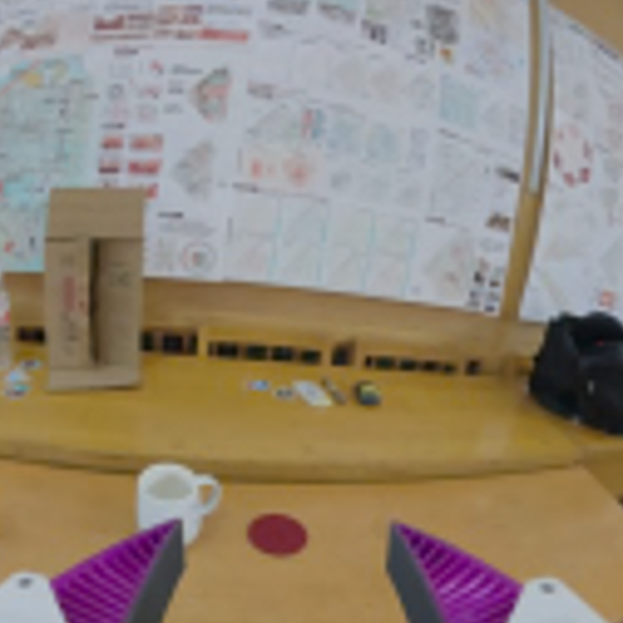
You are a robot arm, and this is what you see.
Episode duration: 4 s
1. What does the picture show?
A two-fingered gripper reaches over a wooden table with a white mug and a dark red disc, with a cardboard box, a black bag and large printed posters behind.
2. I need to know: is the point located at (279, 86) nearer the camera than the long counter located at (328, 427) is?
nope
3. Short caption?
Gripper facing a mug and coaster
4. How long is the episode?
4 seconds
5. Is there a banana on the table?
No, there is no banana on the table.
